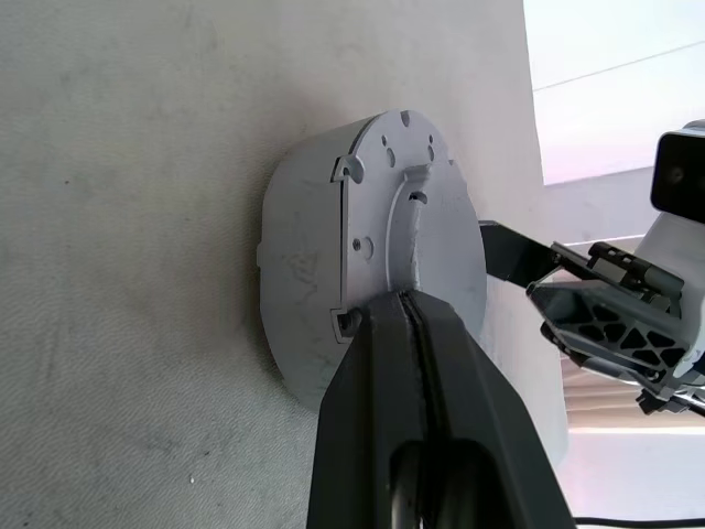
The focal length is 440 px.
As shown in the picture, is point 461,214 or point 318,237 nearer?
point 318,237

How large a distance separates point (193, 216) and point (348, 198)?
41mm

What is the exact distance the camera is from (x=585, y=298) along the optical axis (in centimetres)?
16.7

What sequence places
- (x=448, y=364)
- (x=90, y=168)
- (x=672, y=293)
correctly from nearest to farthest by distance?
(x=448, y=364)
(x=90, y=168)
(x=672, y=293)

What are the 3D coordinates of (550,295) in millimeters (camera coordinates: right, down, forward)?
(76, 11, 168)

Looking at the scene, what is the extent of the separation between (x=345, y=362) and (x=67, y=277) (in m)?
0.059

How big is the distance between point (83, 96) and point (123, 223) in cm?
2.7

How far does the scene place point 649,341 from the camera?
0.168 metres

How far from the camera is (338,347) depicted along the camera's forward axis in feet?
0.324

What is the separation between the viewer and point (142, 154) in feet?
0.328

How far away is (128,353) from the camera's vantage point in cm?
9.5

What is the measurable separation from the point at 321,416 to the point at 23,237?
64 millimetres

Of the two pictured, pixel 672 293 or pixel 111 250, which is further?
pixel 672 293

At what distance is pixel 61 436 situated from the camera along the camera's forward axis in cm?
8.2

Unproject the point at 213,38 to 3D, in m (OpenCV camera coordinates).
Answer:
(-0.039, -0.064, 0.120)

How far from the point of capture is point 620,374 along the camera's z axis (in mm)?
183

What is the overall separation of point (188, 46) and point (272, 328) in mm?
78

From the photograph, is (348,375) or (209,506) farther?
(209,506)

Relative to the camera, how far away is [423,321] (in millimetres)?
77

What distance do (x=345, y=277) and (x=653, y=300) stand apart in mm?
146

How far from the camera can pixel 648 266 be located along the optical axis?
0.186 meters

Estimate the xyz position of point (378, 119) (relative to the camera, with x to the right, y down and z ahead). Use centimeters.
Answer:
(0.7, -4.0, 11.7)

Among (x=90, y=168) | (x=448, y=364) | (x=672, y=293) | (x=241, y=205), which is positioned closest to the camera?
(x=448, y=364)
